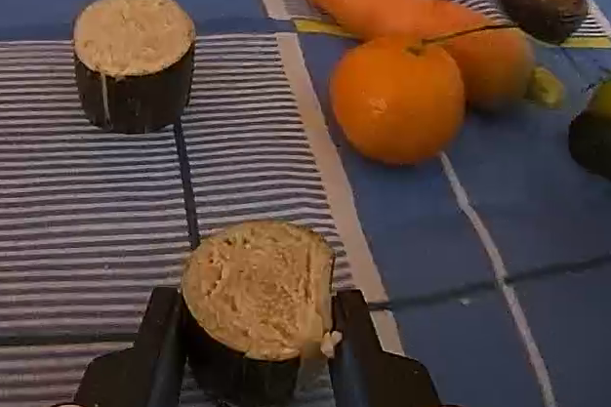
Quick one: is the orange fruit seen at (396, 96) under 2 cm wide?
No.
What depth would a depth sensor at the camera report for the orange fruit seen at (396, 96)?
16.0 cm.
